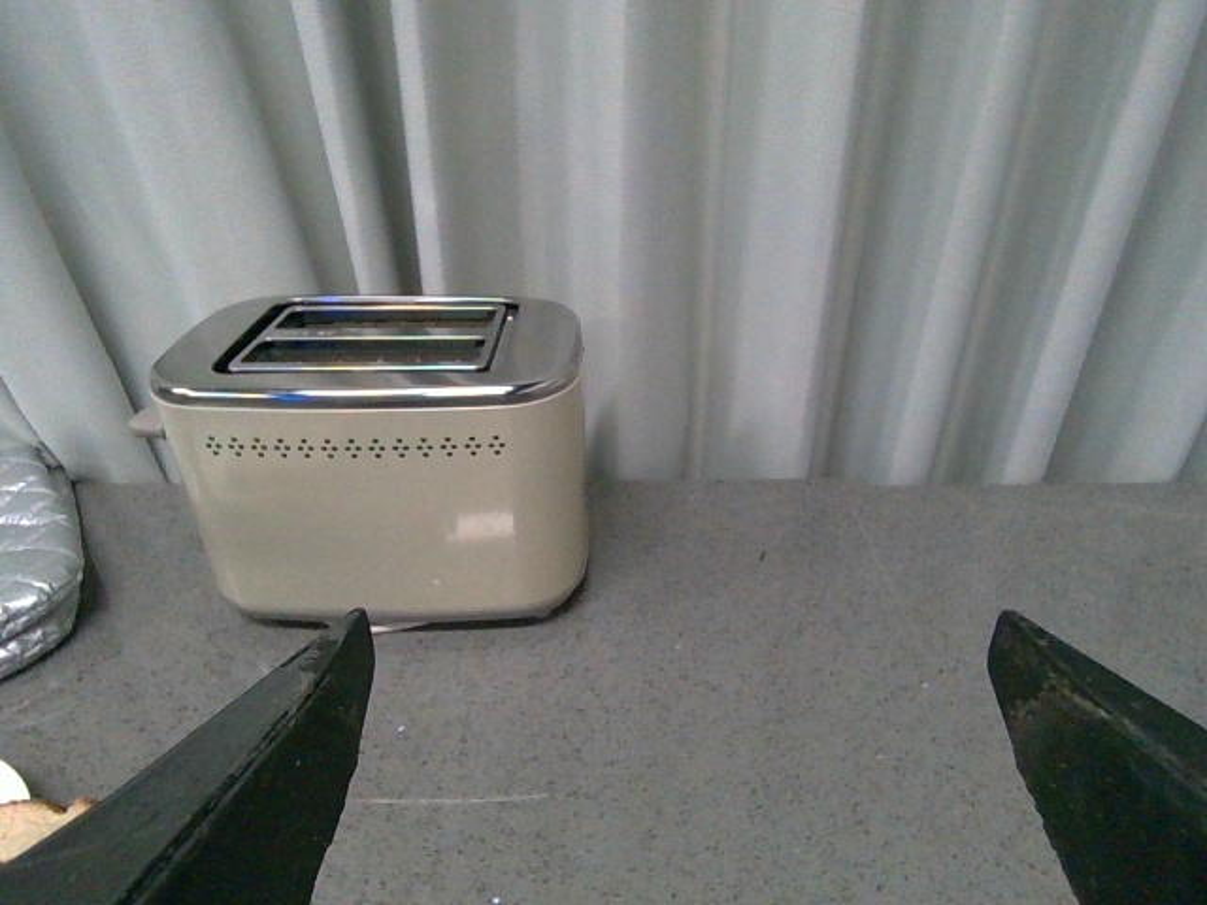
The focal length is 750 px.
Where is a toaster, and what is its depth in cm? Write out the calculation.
Pixel: (380, 474)
Endpoints: (178, 462), (583, 462)
Span in the image = 583 - 178 = 405 px
True span ≈ 23.9 cm
Depth = focal length * true span / span in the image = 750 * 23.9 / 405 = 44.3 cm
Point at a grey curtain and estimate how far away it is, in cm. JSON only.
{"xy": [849, 227], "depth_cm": 57.4}
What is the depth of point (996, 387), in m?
0.66
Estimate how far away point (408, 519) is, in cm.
44.9
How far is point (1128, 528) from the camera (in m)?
0.61
